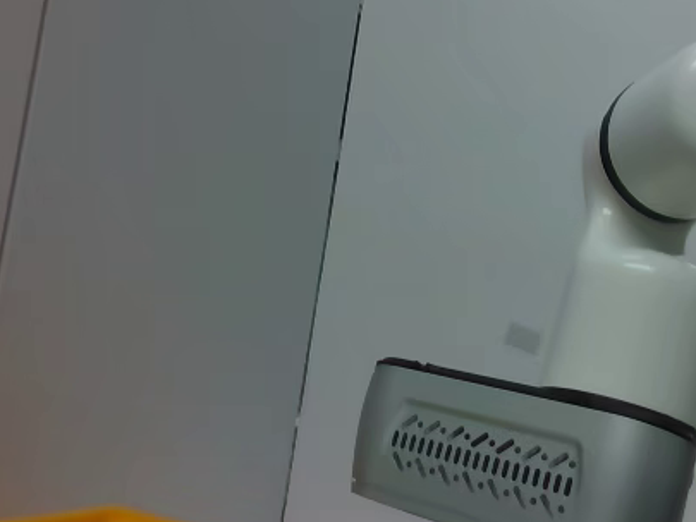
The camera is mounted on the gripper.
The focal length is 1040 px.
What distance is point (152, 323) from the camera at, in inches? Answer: 30.0 in.
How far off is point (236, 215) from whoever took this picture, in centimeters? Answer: I'd say 84.8 cm.
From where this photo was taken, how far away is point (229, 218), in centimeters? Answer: 84.0 cm from the camera.
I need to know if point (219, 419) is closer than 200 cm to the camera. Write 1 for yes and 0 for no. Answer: 1
